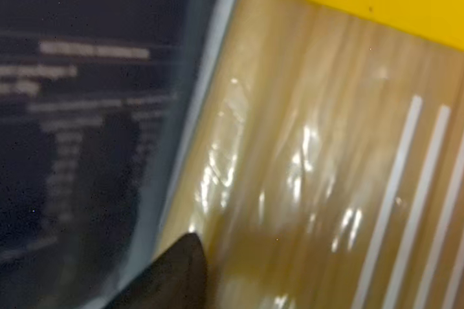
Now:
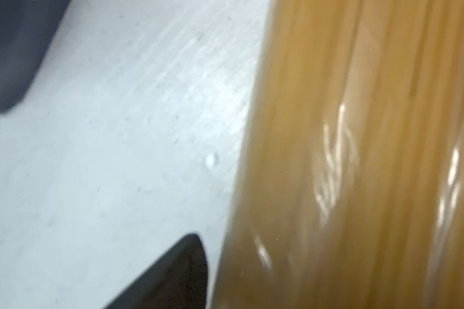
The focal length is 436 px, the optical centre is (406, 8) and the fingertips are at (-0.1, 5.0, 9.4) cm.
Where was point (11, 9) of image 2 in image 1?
[128, 212]
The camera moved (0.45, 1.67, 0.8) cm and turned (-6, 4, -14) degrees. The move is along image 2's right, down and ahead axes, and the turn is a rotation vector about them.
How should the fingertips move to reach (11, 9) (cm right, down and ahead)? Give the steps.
In image 1: (128, 212)
Lens distortion: small, but non-square pixels can throw off triangulation
Depth by eye: about 9.5 cm
Right of the camera = (x - centre x) * depth / focal length = (11 - 406) * 9.5 / 436 = -8.6 cm
Down from the camera = (y - centre y) * depth / focal length = (9 - 8) * 9.5 / 436 = 0.0 cm
From the fingertips = (right, down, depth) - fingertips = (-8.6, 0.0, 9.5) - (-0.1, 5.0, 9.4) = (-8.5, -5.0, 0.1) cm
Between the fingers? no
